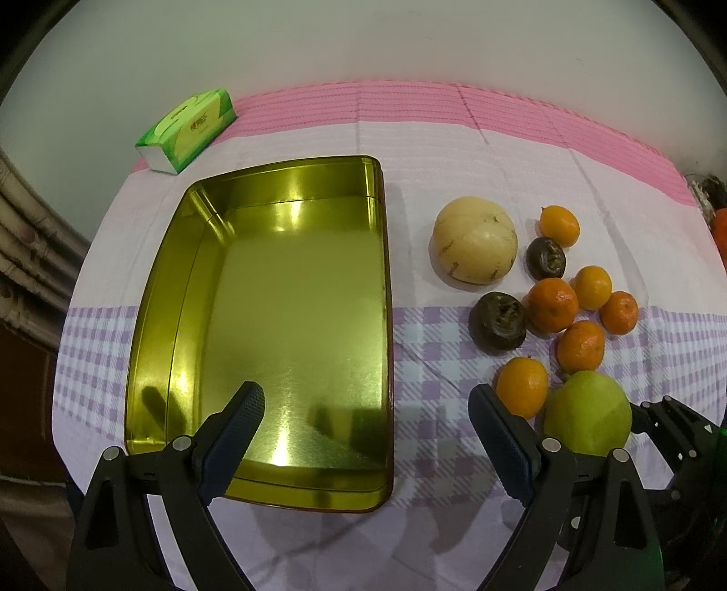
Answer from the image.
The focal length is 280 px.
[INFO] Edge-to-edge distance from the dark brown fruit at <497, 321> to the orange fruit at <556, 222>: 84 mm
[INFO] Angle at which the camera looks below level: 65°
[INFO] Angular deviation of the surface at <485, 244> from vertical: 61°
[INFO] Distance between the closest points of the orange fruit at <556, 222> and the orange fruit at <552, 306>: 55 mm
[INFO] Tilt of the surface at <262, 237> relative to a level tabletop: 1°
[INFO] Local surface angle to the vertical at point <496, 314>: 79°
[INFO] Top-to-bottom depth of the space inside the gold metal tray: 44 mm
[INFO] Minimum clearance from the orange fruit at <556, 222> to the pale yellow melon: 61 mm
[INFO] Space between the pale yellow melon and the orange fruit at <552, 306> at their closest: 22 mm
